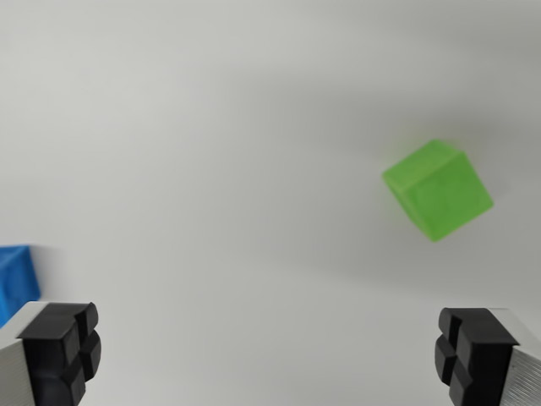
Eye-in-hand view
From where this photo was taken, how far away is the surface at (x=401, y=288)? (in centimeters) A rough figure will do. 41 cm
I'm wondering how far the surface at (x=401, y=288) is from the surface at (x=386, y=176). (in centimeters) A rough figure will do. 12 cm
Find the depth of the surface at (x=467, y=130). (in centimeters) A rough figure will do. 37 cm
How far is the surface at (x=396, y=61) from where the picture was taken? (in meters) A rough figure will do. 0.35 m
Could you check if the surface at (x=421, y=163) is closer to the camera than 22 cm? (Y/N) N
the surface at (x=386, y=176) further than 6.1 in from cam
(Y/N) Y
